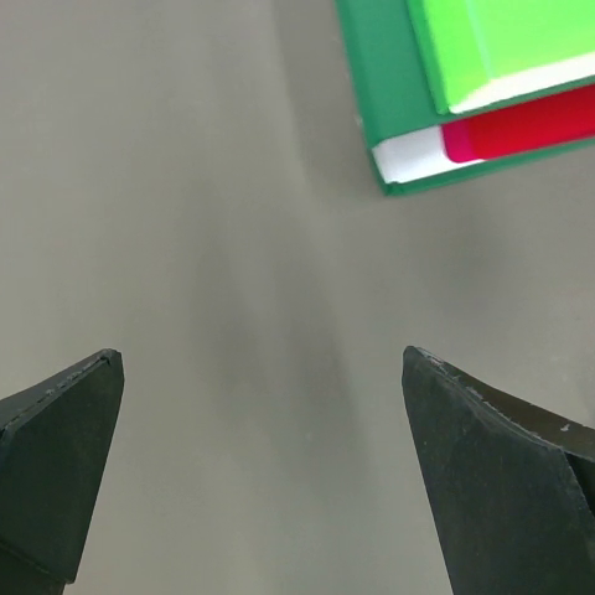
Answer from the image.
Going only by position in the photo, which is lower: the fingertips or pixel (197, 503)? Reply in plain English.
Pixel (197, 503) is lower in the photo.

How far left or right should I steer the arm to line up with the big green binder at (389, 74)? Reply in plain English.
I'd say 4.1 cm to the right.

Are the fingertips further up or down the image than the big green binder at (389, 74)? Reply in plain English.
In the image, the fingertips appear further down.

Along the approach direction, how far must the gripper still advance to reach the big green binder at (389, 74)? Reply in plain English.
It's 7.3 cm.

